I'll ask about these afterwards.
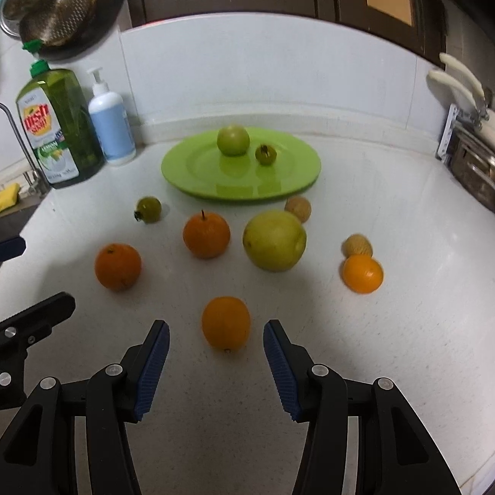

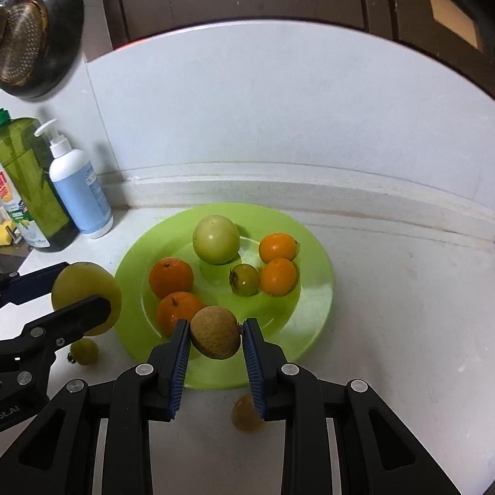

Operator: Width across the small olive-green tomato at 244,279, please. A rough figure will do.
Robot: 0.03 m.
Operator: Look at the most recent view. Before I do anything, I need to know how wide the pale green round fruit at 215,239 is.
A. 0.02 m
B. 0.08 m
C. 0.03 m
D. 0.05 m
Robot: D.
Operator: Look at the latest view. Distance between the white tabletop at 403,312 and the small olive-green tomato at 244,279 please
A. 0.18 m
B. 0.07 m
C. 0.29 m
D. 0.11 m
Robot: A.
